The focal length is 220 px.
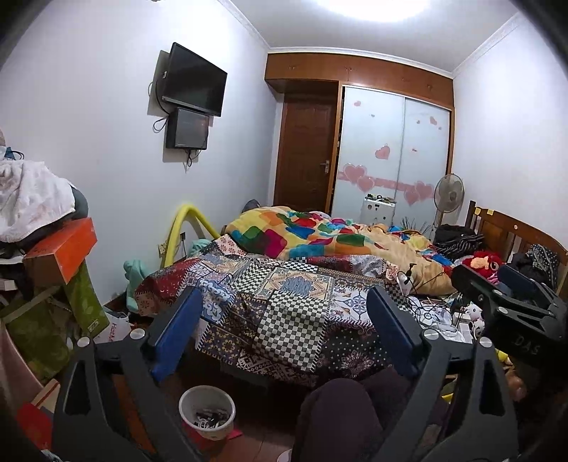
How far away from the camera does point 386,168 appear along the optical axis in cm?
238.5

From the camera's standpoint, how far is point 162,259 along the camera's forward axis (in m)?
1.446

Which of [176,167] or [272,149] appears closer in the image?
[176,167]

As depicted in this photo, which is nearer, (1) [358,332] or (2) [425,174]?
(1) [358,332]

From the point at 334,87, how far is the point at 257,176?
166.1 cm

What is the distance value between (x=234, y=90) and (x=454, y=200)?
8.379 ft

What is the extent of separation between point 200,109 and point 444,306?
198.8cm

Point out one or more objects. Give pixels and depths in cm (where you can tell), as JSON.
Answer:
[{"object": "small white bin", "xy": [207, 412]}, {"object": "colourful blanket", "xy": [319, 238]}, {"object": "orange box", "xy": [62, 248]}, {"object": "bed", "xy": [284, 302], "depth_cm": 68.3}, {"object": "dark TV", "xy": [193, 85], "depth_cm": 122.4}]

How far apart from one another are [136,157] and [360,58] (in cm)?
274.6

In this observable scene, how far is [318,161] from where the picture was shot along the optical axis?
3178 millimetres

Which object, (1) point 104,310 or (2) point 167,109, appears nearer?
(1) point 104,310

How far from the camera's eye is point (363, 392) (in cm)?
33.9

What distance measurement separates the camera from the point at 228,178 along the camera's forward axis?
2222mm

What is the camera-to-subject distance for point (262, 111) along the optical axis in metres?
2.637

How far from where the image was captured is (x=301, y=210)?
135.49 inches

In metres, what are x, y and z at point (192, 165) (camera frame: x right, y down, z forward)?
(-0.746, -0.512, 1.615)

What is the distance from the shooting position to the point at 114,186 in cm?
94.9

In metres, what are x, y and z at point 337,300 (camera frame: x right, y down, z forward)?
(0.186, 0.249, 0.714)
